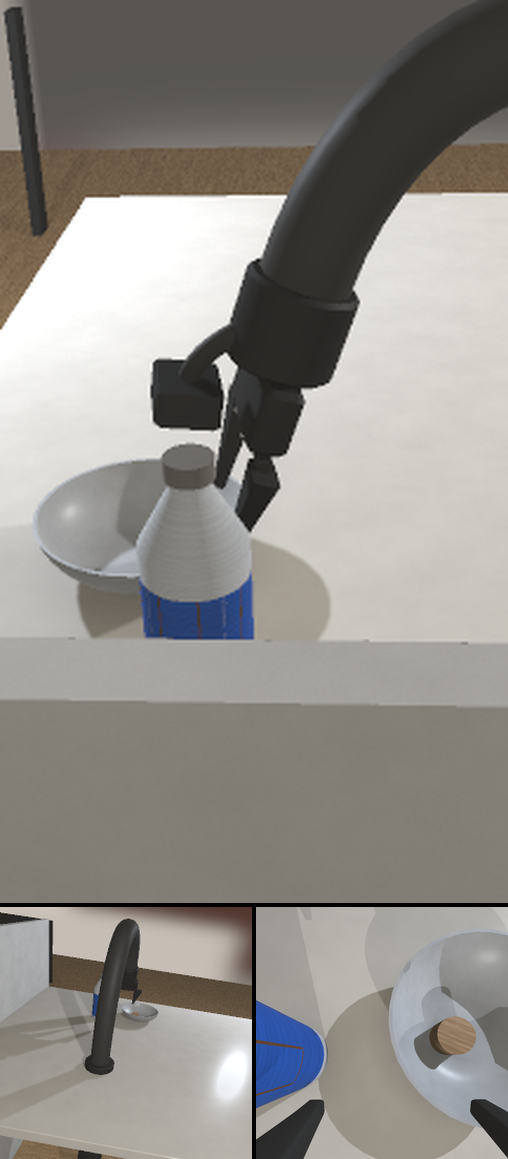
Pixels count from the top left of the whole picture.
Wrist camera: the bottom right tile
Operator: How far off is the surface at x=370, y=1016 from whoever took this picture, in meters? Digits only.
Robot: 0.178
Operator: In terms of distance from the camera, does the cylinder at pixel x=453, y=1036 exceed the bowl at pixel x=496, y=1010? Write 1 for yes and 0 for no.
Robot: 0
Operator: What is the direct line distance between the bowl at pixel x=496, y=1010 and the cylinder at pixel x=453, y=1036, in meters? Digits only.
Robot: 0.071
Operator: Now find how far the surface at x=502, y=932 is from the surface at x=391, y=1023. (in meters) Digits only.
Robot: 0.131
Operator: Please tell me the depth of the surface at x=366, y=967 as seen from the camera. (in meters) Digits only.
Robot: 0.186
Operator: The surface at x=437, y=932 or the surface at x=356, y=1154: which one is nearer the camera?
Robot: surface at x=356, y=1154
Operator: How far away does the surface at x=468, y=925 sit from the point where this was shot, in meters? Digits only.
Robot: 0.202
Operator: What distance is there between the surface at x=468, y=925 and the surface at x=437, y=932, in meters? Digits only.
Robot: 0.038
